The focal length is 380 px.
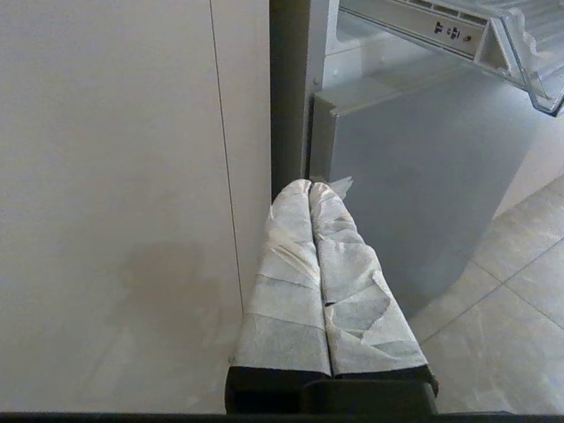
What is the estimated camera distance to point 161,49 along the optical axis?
343 millimetres

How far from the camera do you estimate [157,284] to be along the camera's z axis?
52.4 centimetres

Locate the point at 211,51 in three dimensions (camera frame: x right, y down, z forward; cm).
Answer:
(-6.9, -15.6, 37.1)

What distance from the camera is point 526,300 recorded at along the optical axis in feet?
3.920

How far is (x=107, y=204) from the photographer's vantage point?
405 mm

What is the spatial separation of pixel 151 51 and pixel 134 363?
487 millimetres

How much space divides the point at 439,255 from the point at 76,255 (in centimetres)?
81.0

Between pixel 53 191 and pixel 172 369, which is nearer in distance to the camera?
pixel 53 191

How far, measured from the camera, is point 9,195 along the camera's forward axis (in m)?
0.340

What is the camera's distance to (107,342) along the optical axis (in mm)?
537

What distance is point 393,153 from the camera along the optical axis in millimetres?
546

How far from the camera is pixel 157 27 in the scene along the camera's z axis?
0.330 m

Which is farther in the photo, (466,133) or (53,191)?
(466,133)

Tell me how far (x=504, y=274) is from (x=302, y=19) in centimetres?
119.4

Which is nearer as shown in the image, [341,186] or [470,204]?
[341,186]

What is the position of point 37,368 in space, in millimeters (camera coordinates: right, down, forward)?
(-322, 207, 489)

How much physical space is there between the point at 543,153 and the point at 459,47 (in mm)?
1091

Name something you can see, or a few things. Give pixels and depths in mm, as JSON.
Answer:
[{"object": "pale cabinet panel", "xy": [75, 177], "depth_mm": 366}]
